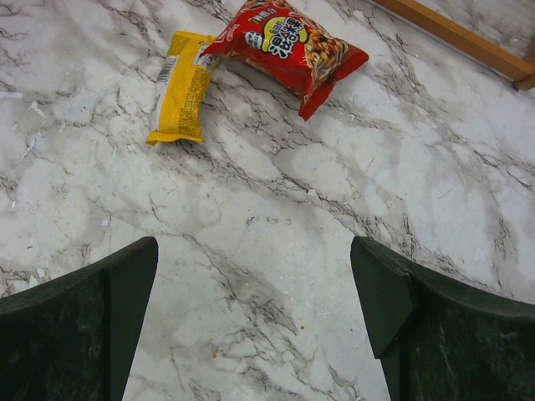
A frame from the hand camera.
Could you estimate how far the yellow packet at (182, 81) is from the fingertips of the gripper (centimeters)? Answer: 20.3
